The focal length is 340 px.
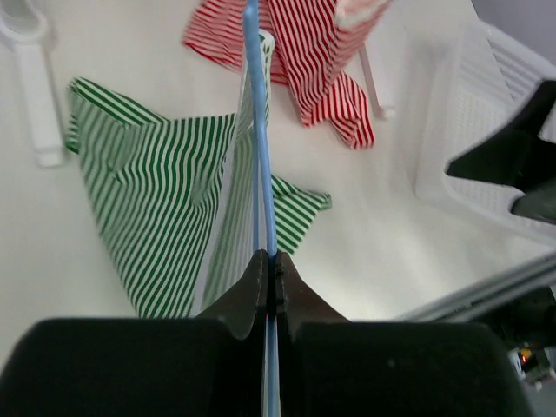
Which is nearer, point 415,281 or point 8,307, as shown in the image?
point 8,307

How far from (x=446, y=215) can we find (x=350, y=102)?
260 millimetres

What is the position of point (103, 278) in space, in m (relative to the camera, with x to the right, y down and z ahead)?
(-0.206, 0.078, 0.395)

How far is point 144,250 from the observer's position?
40.2 cm

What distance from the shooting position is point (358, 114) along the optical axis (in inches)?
22.13

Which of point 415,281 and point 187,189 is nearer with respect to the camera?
point 187,189

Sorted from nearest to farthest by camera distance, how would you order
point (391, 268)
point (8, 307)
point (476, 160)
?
point (476, 160)
point (8, 307)
point (391, 268)

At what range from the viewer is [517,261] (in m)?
0.613

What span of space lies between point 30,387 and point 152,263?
395 mm

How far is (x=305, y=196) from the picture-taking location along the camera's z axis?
0.477 m

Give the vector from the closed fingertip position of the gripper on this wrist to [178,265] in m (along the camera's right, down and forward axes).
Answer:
(-0.118, 0.045, 0.253)

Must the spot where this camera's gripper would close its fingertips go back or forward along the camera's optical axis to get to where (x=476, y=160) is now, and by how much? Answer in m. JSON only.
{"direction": "forward", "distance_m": 0.161}

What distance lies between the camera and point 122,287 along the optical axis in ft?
1.308

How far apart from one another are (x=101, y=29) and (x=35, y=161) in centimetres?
20.6

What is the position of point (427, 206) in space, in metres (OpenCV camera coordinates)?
(0.253, -0.009, 0.576)

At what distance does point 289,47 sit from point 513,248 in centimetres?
53.4

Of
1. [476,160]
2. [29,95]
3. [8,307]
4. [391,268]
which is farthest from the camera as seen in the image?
[391,268]

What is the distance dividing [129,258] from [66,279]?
2.84 inches

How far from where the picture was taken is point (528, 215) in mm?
234

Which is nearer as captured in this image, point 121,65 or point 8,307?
point 8,307

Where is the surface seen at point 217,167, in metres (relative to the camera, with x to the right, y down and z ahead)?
(-0.079, -0.057, 0.436)

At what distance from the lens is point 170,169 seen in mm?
425

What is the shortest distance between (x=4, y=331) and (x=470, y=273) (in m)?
0.654

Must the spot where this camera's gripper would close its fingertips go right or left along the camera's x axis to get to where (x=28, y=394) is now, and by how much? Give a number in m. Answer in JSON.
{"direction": "left", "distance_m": 0.020}

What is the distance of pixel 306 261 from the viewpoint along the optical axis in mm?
481

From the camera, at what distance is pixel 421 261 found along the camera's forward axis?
544mm

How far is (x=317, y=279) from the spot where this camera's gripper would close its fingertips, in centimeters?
34.4
